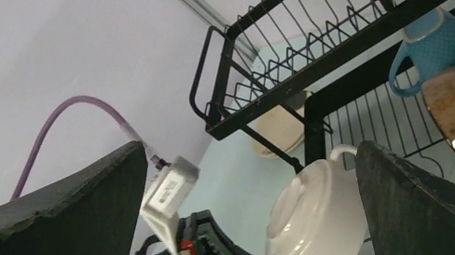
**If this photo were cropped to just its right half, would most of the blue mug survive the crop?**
yes

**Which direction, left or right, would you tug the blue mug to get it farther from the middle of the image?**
right

